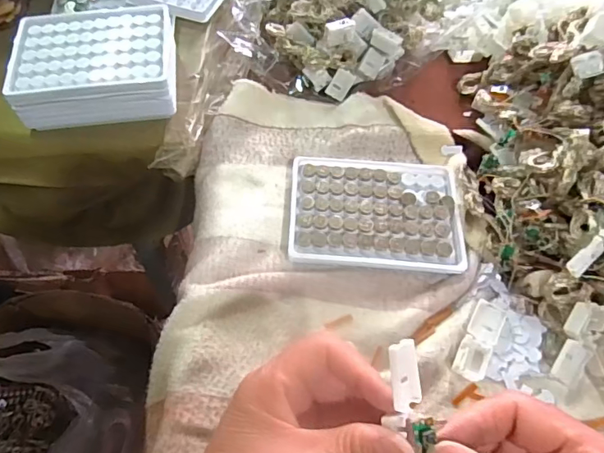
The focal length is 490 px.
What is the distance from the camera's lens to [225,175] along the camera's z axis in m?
0.417

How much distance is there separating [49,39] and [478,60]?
41.3 cm

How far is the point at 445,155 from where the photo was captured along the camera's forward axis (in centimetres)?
43.8

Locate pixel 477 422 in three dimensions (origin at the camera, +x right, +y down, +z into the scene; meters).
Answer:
(0.073, 0.082, 0.225)

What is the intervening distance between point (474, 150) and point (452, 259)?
0.361ft

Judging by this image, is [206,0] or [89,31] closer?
[89,31]

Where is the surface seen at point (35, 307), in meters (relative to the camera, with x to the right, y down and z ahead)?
(-0.460, 0.139, 0.792)

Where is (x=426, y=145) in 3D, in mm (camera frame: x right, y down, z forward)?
(106, -72, 442)

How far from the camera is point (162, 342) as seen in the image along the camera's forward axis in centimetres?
35.5

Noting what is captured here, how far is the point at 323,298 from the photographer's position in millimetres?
368

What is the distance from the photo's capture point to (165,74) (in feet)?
1.214

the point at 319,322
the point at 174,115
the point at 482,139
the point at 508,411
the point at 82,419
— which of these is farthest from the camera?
the point at 82,419

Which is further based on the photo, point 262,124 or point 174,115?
point 262,124

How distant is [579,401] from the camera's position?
1.156 feet

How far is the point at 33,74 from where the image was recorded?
36.2cm

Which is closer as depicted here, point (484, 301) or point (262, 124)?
point (484, 301)

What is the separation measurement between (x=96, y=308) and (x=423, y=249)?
2.054ft

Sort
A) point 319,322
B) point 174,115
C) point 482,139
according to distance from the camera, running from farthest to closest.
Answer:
point 482,139, point 174,115, point 319,322

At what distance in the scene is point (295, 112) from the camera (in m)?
0.461

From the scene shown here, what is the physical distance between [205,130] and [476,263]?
25.0 centimetres

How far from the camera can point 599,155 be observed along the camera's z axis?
37.3 cm

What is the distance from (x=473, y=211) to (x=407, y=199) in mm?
49

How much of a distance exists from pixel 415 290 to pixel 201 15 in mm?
324
